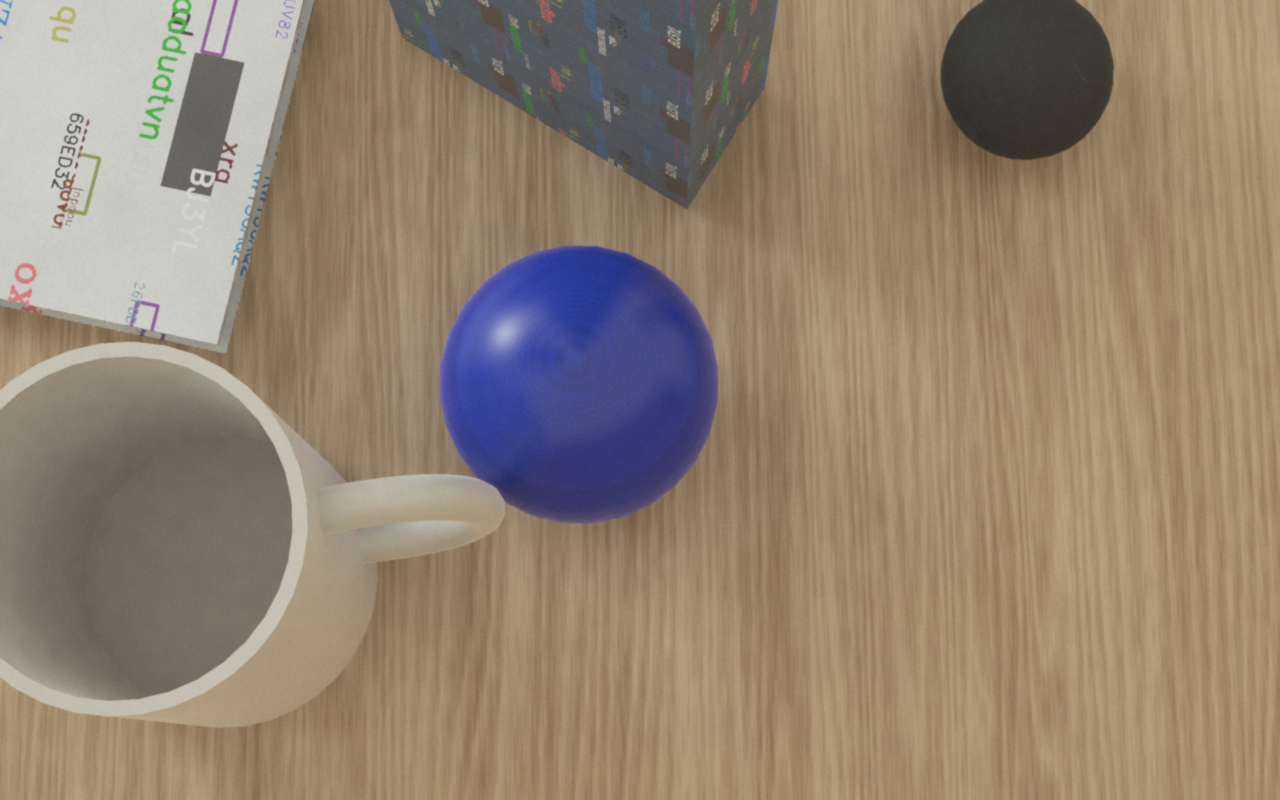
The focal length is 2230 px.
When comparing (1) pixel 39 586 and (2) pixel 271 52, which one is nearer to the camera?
(1) pixel 39 586

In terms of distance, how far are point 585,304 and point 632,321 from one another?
0.011m

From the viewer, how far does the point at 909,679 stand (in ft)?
1.825

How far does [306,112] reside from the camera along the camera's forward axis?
582 mm

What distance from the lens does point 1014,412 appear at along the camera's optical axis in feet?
1.860

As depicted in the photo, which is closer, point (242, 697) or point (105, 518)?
point (242, 697)

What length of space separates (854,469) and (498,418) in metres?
0.104

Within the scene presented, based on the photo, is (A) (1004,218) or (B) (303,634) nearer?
(B) (303,634)

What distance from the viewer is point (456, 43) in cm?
55.6

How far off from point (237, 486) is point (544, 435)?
99 millimetres

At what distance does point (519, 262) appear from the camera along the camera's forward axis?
20.70 inches

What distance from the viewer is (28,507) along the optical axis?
0.502 metres

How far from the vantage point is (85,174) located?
1.856 ft

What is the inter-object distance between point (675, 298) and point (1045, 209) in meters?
0.113

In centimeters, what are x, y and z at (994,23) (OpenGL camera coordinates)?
(8.6, 9.2, -54.4)

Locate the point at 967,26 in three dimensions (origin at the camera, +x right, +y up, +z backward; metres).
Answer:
(0.081, 0.092, -0.550)

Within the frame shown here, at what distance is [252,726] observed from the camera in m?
0.556
